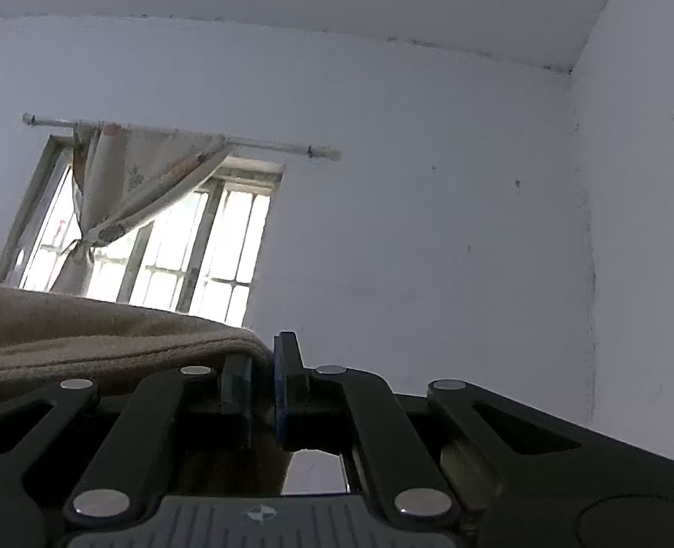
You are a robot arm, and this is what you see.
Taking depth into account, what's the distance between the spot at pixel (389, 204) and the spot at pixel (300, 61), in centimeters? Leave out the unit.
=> 71.8
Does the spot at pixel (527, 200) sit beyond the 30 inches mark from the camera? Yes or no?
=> Yes
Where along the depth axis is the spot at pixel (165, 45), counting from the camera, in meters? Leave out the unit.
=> 2.072
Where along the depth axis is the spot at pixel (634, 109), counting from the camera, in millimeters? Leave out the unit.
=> 1561
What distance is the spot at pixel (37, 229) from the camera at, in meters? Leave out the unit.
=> 1.822
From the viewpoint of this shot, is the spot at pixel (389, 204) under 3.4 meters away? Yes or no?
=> Yes
